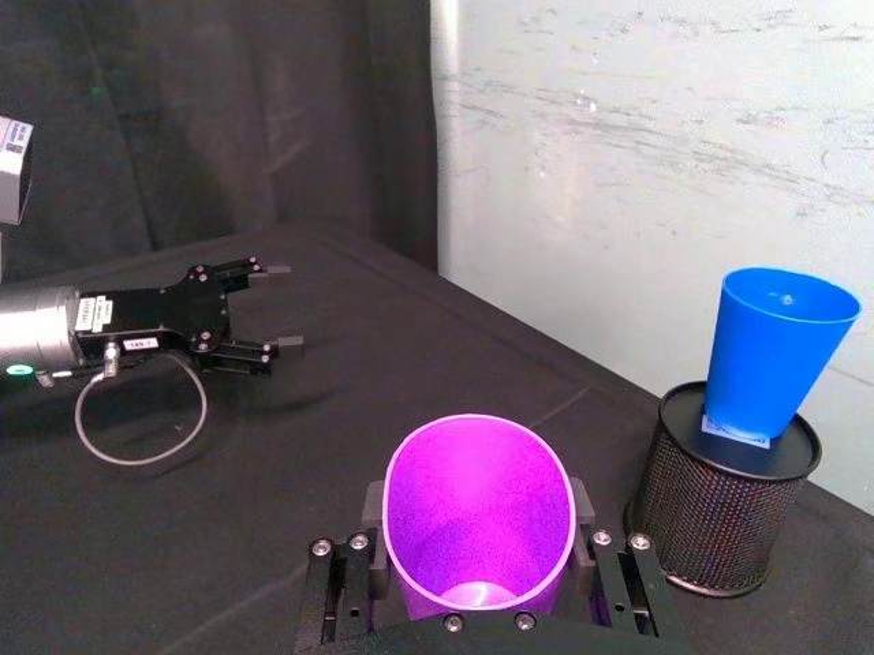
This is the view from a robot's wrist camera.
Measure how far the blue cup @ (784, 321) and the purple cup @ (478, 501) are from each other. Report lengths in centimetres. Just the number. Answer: 18.3
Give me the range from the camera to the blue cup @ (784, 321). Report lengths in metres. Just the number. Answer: 0.253
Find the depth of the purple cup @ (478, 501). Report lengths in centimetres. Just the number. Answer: 17.0
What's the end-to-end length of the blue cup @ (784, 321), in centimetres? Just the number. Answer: 9.4
